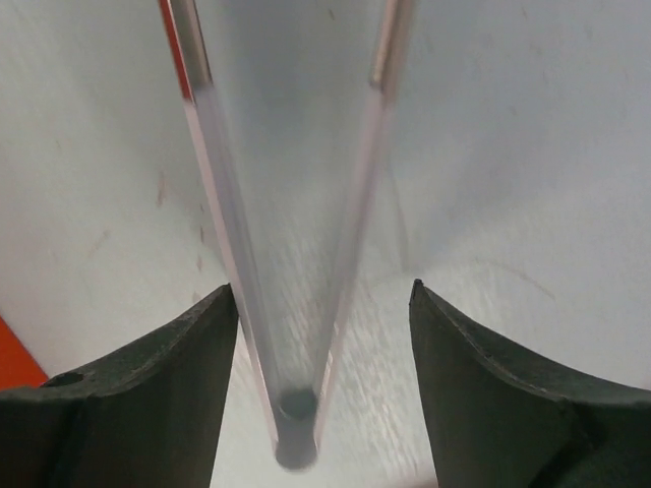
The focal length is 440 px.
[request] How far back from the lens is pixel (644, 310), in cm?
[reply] About 16.2 cm.
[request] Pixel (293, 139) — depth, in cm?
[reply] About 13.2 cm.
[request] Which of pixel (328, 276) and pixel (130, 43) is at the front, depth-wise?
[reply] Pixel (130, 43).
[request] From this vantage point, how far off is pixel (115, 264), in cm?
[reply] About 15.5 cm.
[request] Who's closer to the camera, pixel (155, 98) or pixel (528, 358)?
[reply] Pixel (528, 358).
